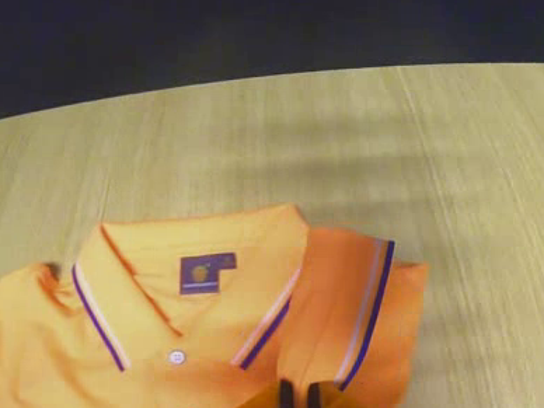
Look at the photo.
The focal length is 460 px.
[INFO] estimated depth of the collar label at 206,272: 11.8 inches.
[INFO] the spot at 255,240 range from camera: 12.1 inches.
[INFO] the spot at 220,103 depth from viewpoint: 15.6 inches.
[INFO] sensor-to-spot at 258,23 distance: 13.1 inches.
[INFO] sensor-to-spot at 51,359 distance: 10.4 inches.
[INFO] the spot at 220,103 to the collar label at 206,272 straight line: 7.2 inches.
[INFO] the spot at 313,16 depth value: 12.8 inches.
[INFO] the spot at 306,180 observed depth: 13.3 inches.
